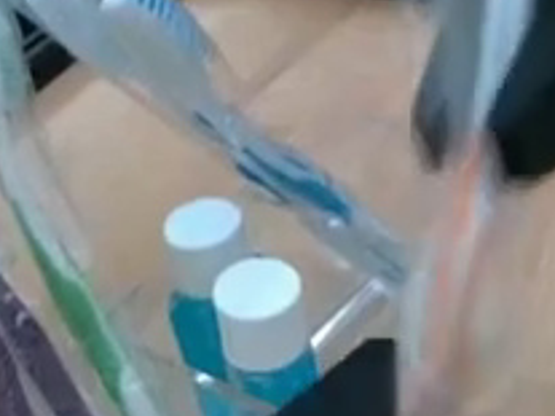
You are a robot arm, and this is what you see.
Prompt: How far is the spot at (178, 165) from where the picture was taken?
Response: 0.441 m

Prompt: What's the range from the camera to the spot at (25, 301)?
Response: 0.206 m

Prompt: Guess how far the spot at (384, 55) is from the lens.
Response: 0.502 m

Prompt: In terms of distance to the camera, which is greater: the spot at (443, 132) or the spot at (333, 159)?
Response: the spot at (333, 159)

Prompt: What's the straight distance from the spot at (25, 301) over to the spot at (17, 395)?
Response: 0.021 m

